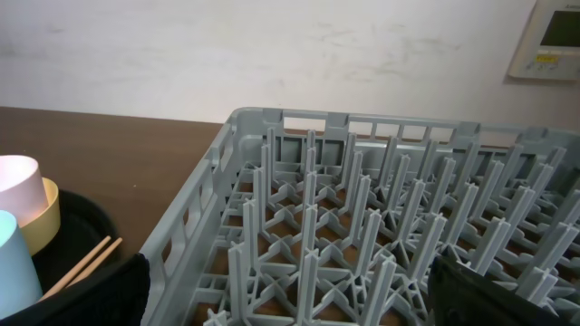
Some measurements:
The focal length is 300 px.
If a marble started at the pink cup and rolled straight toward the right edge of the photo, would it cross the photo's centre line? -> Yes.
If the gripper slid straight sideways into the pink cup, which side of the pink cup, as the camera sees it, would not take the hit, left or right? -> Left.
